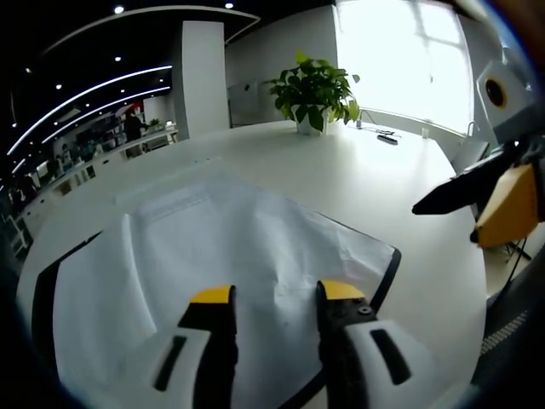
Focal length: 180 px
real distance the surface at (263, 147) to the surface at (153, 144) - 384.0 centimetres
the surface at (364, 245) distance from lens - 14.0 centimetres
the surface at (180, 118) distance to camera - 230.9 centimetres
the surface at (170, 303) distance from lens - 10.3 centimetres
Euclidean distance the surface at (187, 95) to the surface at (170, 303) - 280.9 centimetres
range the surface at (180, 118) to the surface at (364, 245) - 299.9 centimetres
